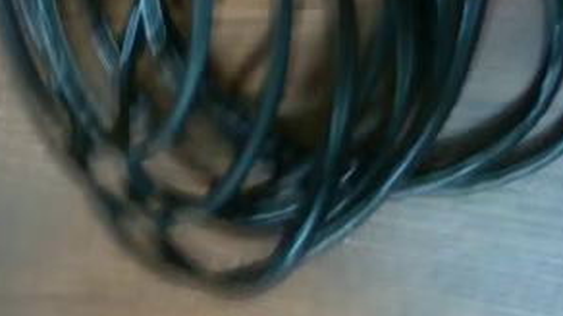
Operator: How far away does the spot at pixel 168,270 sit from the point where this was shot, in inches? No need to be exact.
Robot: 9
Operator: Length of the straight line joining the spot at pixel 434,45 and the spot at pixel 284,178, in inches? No need to be exact.
Robot: 2
Operator: Who's closer to the camera, the spot at pixel 280,289 or the spot at pixel 284,178?
Robot: spot at pixel 284,178
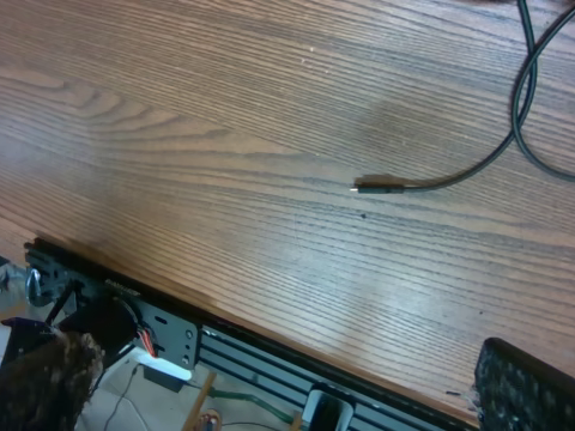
Operator: How far away does the spot at pixel 180,47 sit from the point where this was shot, in inches? No need to be exact.
Robot: 13
Operator: Length of the straight line joining the spot at pixel 2,353 and the spot at pixel 149,284, in inches? No need to be exact.
Robot: 6
Operator: Who's closer to the camera, the spot at pixel 28,35 or the spot at pixel 510,396?
Robot: spot at pixel 510,396
